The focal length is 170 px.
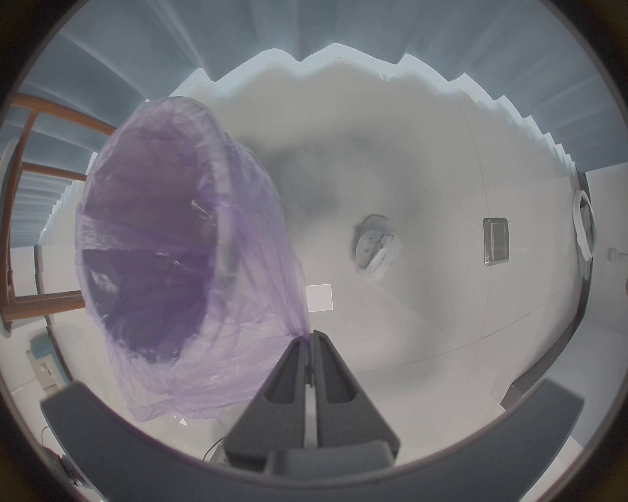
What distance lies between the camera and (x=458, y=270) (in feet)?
0.998

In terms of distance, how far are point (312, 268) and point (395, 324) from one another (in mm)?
210

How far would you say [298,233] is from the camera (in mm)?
320

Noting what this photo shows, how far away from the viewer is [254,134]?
309 millimetres

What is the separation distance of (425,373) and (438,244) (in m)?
0.321

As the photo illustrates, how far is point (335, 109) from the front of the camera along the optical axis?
0.297 metres

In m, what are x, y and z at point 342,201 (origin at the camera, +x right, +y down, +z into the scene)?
(0.055, -0.092, 0.314)

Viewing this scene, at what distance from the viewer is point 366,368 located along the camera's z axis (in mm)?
321

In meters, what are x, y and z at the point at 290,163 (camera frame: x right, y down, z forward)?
(-0.046, -0.171, 0.313)

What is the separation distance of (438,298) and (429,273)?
0.213 ft

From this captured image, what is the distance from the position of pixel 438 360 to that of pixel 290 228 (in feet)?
1.554

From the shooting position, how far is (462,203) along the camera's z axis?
29.4 cm

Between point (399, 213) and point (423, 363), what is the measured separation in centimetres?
35.8

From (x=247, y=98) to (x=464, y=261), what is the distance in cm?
61.8

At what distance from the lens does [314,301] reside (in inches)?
12.58

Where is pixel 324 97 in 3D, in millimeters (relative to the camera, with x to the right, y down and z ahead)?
(25, -334, 294)

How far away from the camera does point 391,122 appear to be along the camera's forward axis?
0.294 m

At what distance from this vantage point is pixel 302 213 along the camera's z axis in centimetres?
31.8
